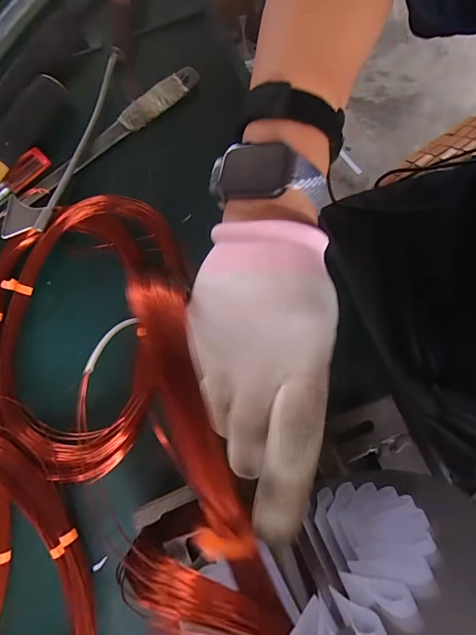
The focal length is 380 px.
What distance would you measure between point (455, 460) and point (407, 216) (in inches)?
11.41

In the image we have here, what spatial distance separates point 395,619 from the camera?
133 mm

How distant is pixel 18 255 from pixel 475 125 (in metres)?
0.72

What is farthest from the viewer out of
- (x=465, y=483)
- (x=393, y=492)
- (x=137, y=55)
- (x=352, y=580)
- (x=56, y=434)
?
(x=465, y=483)

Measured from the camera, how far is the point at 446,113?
1.21 meters

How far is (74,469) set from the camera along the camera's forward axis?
0.28 m

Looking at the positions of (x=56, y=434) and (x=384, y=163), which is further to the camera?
(x=384, y=163)

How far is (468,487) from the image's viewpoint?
0.45 m

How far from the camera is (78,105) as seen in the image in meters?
0.34

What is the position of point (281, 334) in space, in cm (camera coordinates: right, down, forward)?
(1.9, 0.6, 17.2)

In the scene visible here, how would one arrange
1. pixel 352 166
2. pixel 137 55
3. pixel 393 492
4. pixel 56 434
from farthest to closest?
pixel 352 166 → pixel 137 55 → pixel 56 434 → pixel 393 492

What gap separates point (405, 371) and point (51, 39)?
51.2 cm

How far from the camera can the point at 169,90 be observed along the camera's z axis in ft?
1.03

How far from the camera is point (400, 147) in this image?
3.915ft

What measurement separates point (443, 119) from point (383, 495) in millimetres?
1420

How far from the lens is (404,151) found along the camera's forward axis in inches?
46.97

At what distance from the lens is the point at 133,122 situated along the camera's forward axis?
1.024 ft

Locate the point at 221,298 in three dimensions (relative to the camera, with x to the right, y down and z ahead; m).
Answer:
(-0.008, -0.011, 0.190)

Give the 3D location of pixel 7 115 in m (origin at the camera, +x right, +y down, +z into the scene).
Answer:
(-0.190, -0.167, 0.288)

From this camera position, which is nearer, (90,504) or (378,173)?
(90,504)

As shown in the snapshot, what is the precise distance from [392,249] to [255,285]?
0.33m

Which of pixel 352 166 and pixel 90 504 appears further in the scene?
pixel 352 166

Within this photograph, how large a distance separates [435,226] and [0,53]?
0.47m
